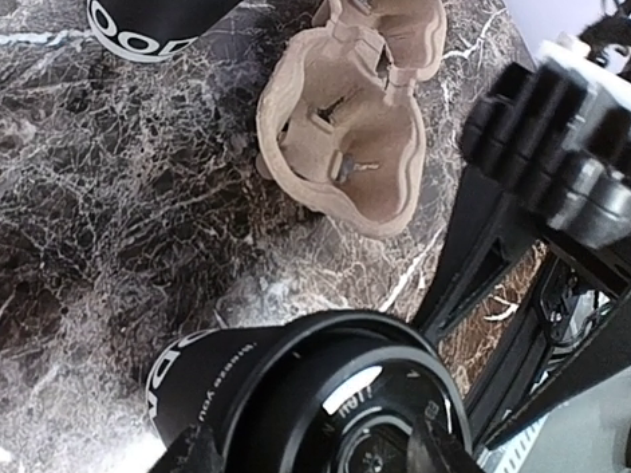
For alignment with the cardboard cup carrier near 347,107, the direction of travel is right.
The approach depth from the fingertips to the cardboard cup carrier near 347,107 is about 0.21 meters.
